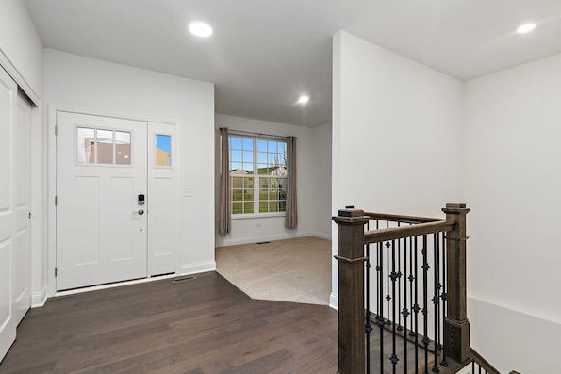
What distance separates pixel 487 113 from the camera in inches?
150

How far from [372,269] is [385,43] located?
2.40 m

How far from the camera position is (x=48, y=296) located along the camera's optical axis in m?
2.94

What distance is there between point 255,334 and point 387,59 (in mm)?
3047

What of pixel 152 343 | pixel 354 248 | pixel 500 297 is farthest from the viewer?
pixel 500 297

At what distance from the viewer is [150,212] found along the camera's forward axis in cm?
351

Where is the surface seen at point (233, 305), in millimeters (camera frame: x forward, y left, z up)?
(2743, 463, -1171)

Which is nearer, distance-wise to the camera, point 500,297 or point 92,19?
point 92,19

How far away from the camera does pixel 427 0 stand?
2.24 m

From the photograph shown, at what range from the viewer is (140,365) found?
1811 mm

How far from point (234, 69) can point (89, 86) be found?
1668 millimetres

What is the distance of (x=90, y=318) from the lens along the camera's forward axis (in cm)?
246

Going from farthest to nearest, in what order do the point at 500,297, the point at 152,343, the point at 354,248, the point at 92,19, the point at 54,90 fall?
1. the point at 500,297
2. the point at 54,90
3. the point at 92,19
4. the point at 152,343
5. the point at 354,248

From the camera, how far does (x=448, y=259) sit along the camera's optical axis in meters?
1.94

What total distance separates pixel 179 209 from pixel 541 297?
4.55 meters

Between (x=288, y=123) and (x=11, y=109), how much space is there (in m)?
5.01

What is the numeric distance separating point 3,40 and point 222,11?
154 cm

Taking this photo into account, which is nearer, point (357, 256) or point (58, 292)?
point (357, 256)

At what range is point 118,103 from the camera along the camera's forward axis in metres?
3.33

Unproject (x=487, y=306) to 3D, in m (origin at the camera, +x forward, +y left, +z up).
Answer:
(3.68, -2.76, -1.59)

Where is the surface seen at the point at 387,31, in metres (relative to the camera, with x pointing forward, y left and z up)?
(2.71, -1.05, 1.52)

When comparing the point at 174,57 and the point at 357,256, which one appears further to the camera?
the point at 174,57

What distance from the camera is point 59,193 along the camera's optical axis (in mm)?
3021
